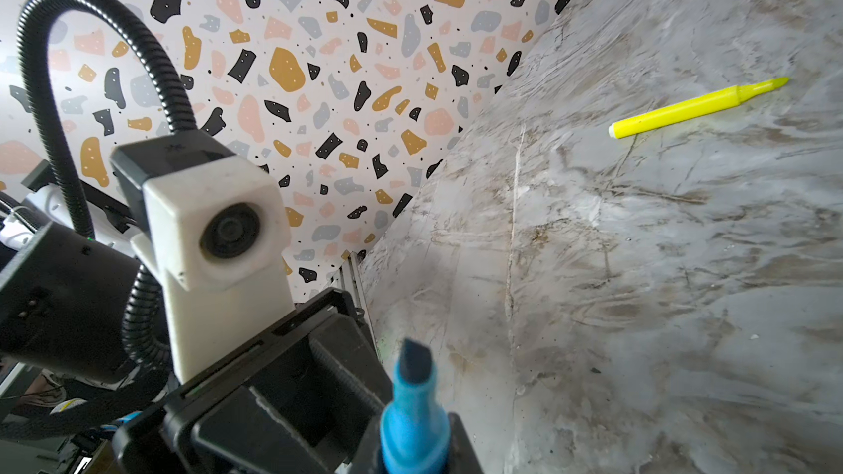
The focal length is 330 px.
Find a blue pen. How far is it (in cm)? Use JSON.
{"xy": [413, 416], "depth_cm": 6.0}
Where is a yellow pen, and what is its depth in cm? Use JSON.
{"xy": [728, 98], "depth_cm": 26.8}
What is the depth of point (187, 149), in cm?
10.6
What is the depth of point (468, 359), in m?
0.335
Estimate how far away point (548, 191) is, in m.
0.379
